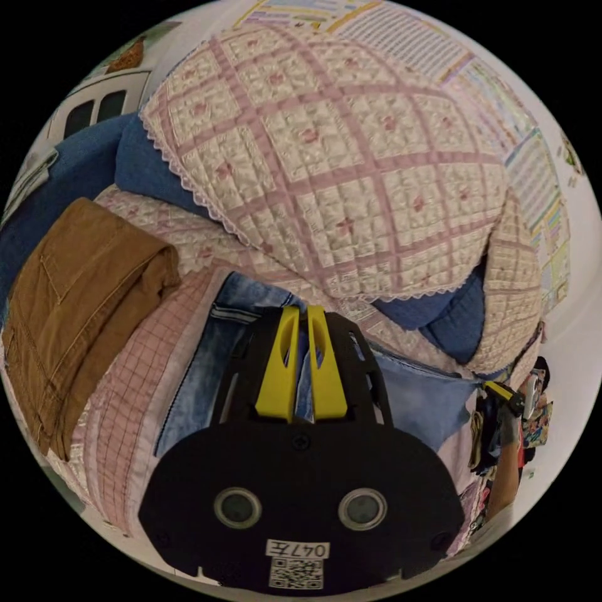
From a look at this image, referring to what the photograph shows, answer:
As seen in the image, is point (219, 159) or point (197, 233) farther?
point (197, 233)

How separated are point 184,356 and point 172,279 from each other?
15.2 centimetres

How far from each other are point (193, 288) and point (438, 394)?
0.87 metres

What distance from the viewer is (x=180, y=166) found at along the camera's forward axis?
0.26 m

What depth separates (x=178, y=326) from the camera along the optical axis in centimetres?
26.2

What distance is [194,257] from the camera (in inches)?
13.98

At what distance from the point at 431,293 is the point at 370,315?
0.21m

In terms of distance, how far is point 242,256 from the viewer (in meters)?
0.42

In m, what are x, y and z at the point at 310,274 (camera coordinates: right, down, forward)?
(0.021, -0.077, 0.437)

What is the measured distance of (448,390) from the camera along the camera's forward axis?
0.56 m

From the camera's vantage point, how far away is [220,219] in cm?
35.8

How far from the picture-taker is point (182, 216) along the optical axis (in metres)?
0.39

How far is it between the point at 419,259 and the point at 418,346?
408 mm

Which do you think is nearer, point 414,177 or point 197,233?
point 414,177

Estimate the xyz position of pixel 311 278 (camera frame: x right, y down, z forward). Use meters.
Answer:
(0.025, -0.067, 0.446)

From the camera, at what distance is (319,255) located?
15.70 inches

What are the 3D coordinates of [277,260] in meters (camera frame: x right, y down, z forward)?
(-0.064, -0.115, 0.443)

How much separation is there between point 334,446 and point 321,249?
386mm

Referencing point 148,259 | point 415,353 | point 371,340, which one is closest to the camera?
point 148,259

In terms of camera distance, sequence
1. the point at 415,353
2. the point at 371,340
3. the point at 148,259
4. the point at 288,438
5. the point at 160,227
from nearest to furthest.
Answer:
the point at 288,438, the point at 148,259, the point at 160,227, the point at 371,340, the point at 415,353

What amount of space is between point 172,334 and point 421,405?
705mm

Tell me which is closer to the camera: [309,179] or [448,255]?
[309,179]

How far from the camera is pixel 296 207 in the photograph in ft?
1.09
